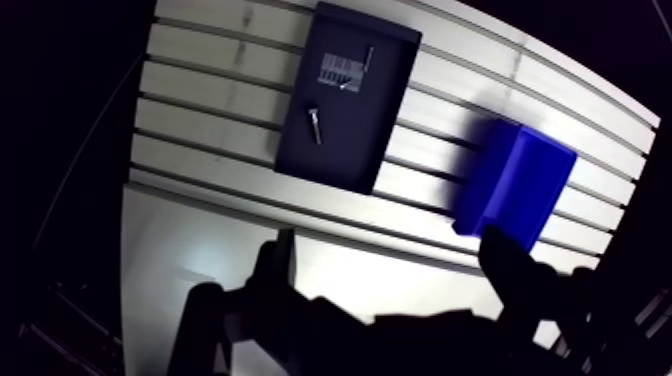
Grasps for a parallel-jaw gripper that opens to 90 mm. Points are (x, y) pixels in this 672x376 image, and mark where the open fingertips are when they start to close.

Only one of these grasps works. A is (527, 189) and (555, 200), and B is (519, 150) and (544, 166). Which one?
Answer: A

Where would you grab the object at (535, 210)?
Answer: [[472, 165], [504, 178]]

